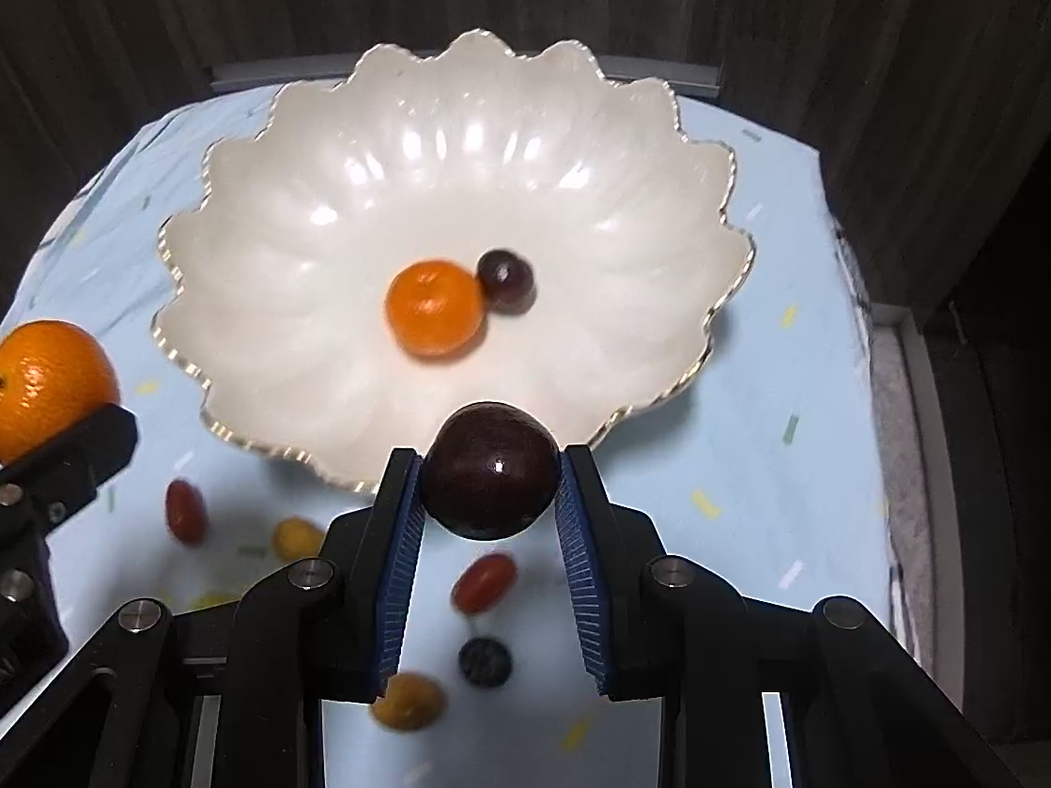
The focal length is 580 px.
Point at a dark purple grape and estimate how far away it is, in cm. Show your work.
Position in the image: (490, 475)
Opposite edges: (460, 536), (523, 411)
Apparent span = √((523 − 460)² + (536 − 411)²) = 140 px
Physical span ≈ 2.8 cm
Depth = focal length × physical span / apparent span = 580 × 2.8 / 140 = 11.6 cm
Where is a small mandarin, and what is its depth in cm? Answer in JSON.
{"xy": [435, 308], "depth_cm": 26.1}
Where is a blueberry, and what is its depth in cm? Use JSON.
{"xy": [483, 661], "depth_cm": 19.3}
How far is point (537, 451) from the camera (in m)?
0.111
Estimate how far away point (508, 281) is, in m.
0.277
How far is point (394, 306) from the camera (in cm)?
26.9
